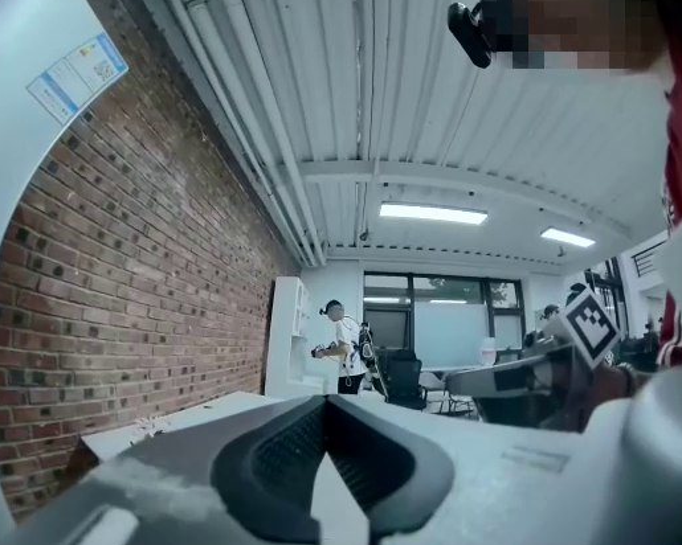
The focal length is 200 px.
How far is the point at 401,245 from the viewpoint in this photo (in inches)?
130.29

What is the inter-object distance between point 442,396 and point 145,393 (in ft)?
10.929

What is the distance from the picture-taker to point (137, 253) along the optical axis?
1.963ft

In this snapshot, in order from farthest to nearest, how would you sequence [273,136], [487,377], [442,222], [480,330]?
[480,330], [442,222], [273,136], [487,377]

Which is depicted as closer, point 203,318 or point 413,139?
point 203,318

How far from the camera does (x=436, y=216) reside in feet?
6.304

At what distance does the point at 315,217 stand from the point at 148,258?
88.23 inches

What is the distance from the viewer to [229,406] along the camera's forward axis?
0.967 meters

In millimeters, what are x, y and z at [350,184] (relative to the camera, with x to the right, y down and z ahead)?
(113, -972, 2146)

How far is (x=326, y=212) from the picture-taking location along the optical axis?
8.610 ft

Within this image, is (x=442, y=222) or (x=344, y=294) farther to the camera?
(x=344, y=294)

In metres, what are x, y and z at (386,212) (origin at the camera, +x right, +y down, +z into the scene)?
(0.448, -0.598, 1.961)

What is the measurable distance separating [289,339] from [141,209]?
166.9cm

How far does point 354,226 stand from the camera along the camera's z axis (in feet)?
9.578

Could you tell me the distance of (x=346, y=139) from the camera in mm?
1650

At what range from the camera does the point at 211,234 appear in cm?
112.4

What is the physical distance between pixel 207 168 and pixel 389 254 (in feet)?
9.480

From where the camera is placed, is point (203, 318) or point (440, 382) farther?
point (440, 382)

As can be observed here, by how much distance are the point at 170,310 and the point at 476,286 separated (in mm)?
4421

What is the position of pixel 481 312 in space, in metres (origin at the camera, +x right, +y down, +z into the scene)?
(2.646, 0.696, 3.354)

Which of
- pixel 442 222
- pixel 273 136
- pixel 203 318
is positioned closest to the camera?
pixel 203 318

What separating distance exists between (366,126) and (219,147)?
1.149 m

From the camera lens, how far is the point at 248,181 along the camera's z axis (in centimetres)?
158.4
